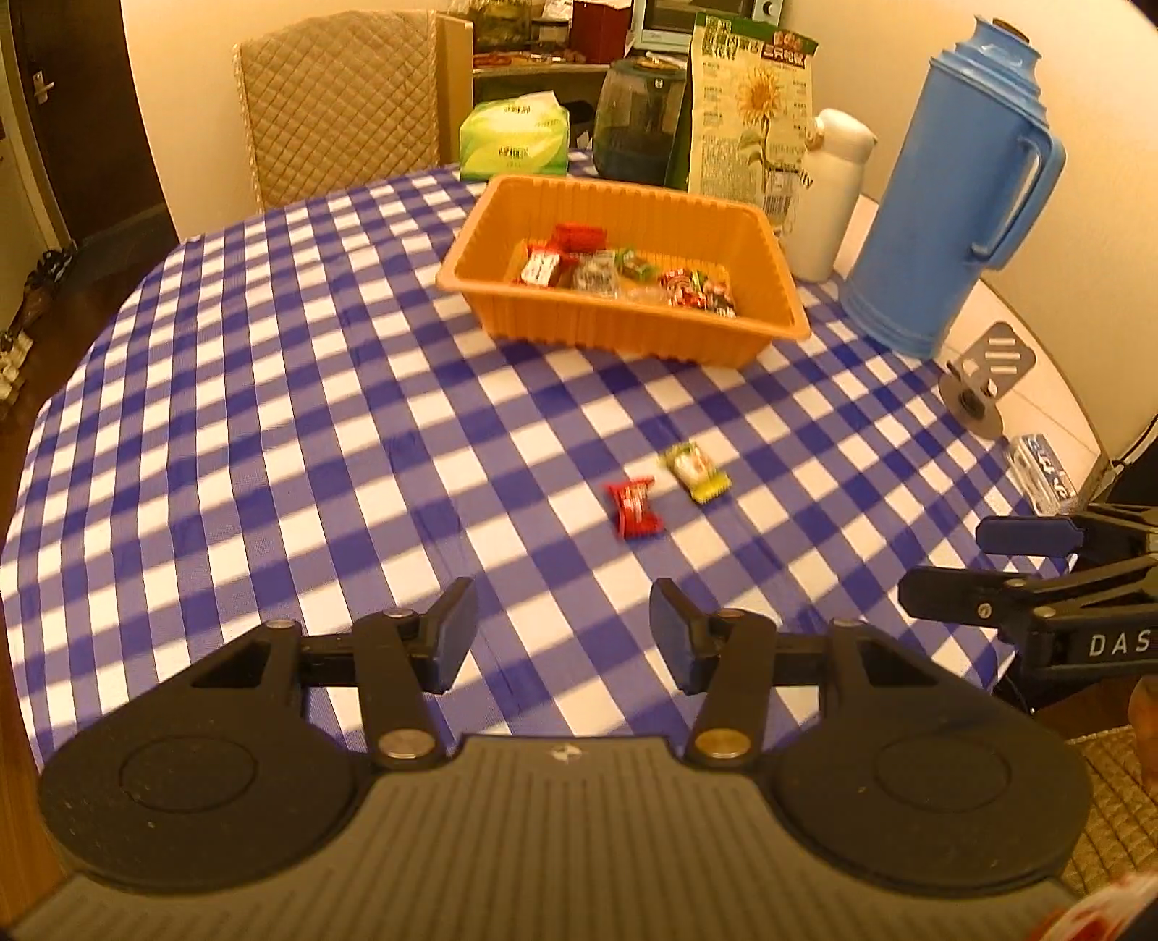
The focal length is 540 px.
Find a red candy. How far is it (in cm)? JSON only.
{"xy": [637, 517], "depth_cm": 31.3}
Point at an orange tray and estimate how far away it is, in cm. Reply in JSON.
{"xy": [677, 230], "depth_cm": 49.3}
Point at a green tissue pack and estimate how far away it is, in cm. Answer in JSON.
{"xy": [516, 135], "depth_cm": 55.4}
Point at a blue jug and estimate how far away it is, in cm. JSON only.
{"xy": [959, 207], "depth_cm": 33.6}
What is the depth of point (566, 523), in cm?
32.4
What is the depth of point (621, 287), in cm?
47.2
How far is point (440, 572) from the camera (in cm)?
29.8
